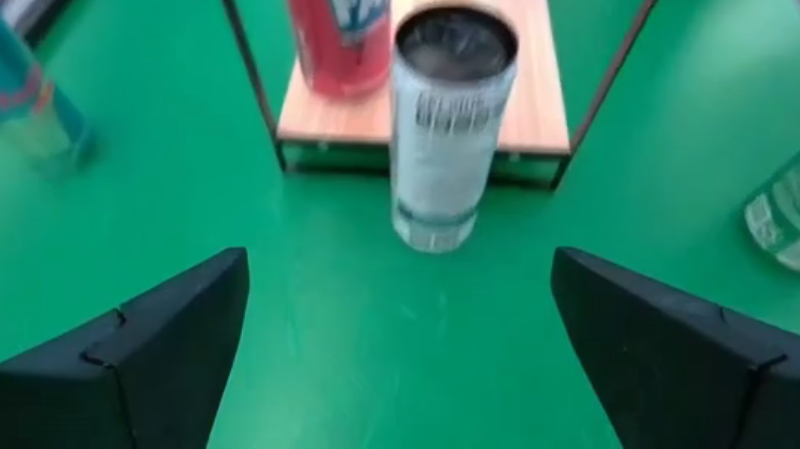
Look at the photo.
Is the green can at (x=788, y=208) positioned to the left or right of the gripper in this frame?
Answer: right
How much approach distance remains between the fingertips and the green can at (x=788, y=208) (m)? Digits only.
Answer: 0.182
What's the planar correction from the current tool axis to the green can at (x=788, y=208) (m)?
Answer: right: 0.261 / down: 0.061
